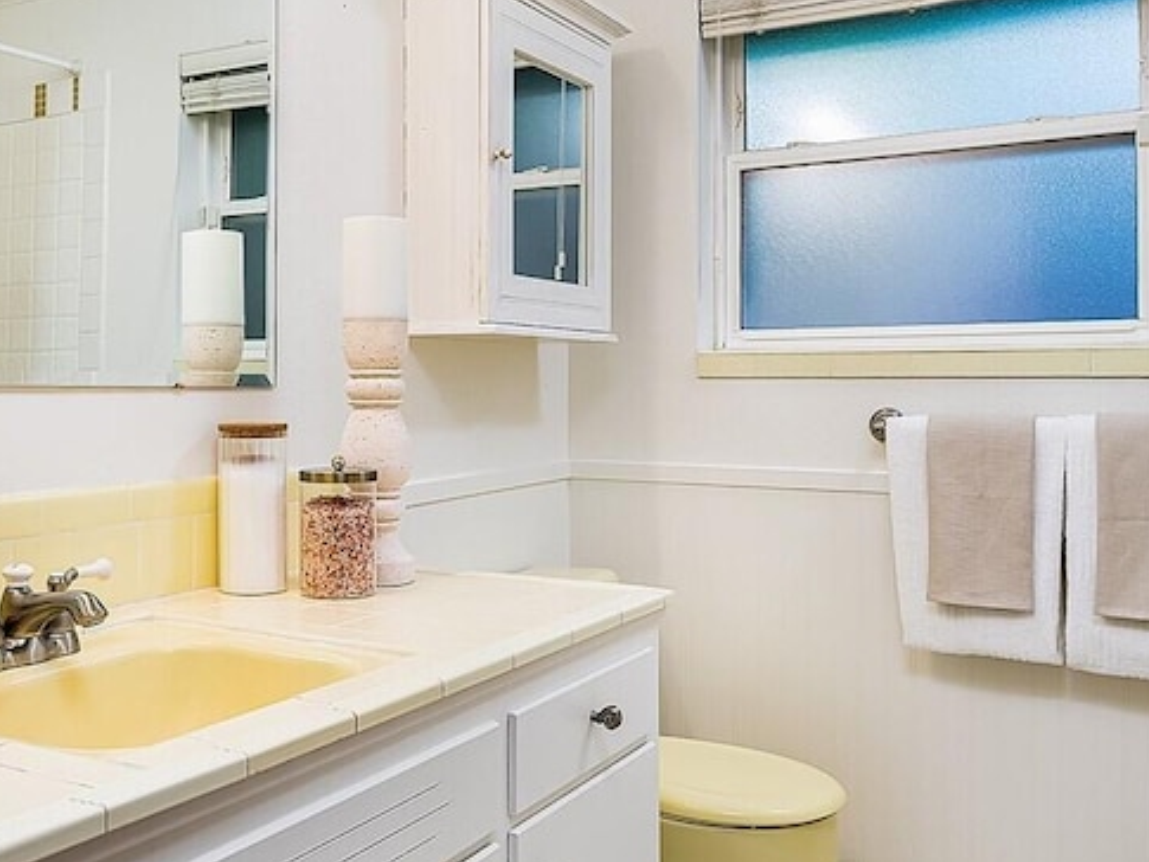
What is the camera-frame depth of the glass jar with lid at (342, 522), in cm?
185.5
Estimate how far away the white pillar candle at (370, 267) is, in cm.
203.1
